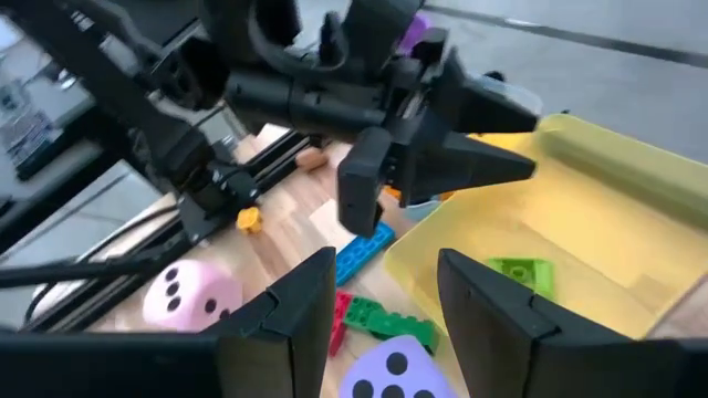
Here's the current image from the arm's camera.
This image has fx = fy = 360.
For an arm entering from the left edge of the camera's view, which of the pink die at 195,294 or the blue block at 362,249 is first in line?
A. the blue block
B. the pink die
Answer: B.
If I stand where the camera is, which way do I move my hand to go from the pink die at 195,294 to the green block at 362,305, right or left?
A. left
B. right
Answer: B.
